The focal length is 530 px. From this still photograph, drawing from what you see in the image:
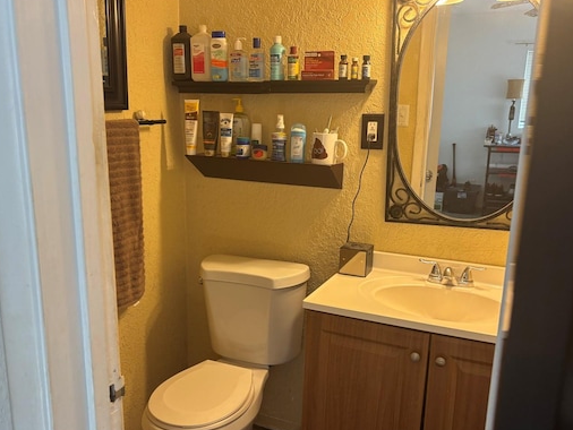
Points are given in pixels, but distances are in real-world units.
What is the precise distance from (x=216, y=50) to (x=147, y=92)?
0.31m

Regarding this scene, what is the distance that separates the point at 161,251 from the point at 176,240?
0.11 meters

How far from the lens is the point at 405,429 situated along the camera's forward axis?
1.62 meters

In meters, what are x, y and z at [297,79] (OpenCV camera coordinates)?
(0.04, -0.49, 1.97)

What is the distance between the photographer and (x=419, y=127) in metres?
1.92

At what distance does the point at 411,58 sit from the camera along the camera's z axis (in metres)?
1.89

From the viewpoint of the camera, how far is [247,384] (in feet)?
6.25

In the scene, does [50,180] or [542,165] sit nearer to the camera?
[542,165]

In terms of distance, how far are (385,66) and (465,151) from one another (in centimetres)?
41

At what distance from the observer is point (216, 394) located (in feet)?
6.02

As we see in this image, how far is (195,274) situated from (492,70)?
1.46m

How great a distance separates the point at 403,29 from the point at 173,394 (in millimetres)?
1496

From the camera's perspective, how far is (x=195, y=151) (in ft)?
7.10

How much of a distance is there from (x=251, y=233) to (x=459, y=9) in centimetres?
114

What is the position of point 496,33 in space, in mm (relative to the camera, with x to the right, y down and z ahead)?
(685, -591, 1778)

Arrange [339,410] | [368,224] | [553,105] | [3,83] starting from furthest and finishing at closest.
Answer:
[368,224], [339,410], [3,83], [553,105]

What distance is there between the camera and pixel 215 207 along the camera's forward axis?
2308 millimetres

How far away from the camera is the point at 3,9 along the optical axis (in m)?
0.65

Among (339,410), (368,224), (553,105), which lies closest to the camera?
(553,105)

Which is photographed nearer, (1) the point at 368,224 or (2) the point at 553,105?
(2) the point at 553,105

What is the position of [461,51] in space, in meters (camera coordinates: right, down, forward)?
(0.59, -0.55, 1.83)

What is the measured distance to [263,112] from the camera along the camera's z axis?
214 cm

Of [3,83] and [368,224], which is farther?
[368,224]
